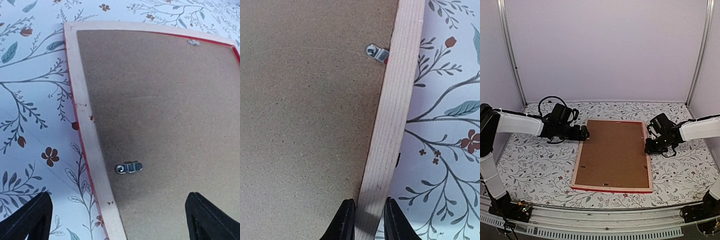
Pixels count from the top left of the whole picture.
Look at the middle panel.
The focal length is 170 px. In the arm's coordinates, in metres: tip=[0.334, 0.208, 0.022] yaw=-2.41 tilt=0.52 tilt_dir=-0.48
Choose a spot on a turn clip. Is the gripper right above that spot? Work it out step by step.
Turn clip: pixel (376, 52)
Spot straight below the gripper: (369, 205)
Error right in the picture ~ 0.006 m
Error up in the picture ~ 0.094 m
Picture right, in the arm's axes = (cos(yaw), sin(yaw)) = (cos(-2.41), sin(-2.41)) = (-0.744, -0.668)
Picture up, in the arm's axes = (-sin(yaw), cos(yaw)) = (0.668, -0.744)
Move = error right * picture right + error up * picture up = 0.006 * (-0.744, -0.668) + 0.094 * (0.668, -0.744) = (0.058, -0.074) m
Goal = tip + move = (0.334, 0.208) + (0.058, -0.074) = (0.392, 0.134) m
Length of the move = sqrt(0.058**2 + (-0.074)**2) = 0.094 m
Lined up (within 0.02 m)? 0.094 >= 0.02, so no
